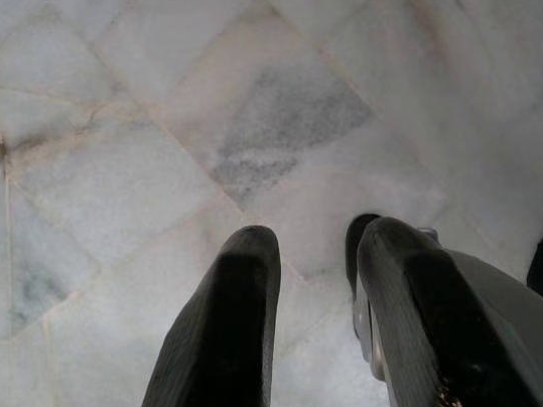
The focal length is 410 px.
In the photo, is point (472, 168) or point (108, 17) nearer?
point (472, 168)

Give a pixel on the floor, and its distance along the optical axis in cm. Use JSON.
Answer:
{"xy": [166, 120], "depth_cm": 67.1}

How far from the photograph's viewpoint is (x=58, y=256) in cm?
70.1

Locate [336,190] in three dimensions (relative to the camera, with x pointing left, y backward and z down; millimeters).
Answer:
(-103, -636, -19)

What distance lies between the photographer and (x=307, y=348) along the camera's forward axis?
0.645 metres

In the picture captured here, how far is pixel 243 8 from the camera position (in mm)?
654

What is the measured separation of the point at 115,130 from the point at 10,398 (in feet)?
1.618

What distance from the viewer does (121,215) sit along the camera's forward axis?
68.4 cm

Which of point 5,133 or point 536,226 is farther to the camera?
point 5,133

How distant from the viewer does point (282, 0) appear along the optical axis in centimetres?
64.6

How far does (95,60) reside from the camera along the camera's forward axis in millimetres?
688

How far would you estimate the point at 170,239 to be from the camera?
0.673 m

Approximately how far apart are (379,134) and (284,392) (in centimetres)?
43.5

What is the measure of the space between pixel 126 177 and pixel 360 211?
0.381 meters

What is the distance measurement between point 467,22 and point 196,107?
43.9cm

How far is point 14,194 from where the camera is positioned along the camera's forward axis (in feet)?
2.331

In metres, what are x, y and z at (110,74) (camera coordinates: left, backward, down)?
(0.262, -0.684, -0.211)
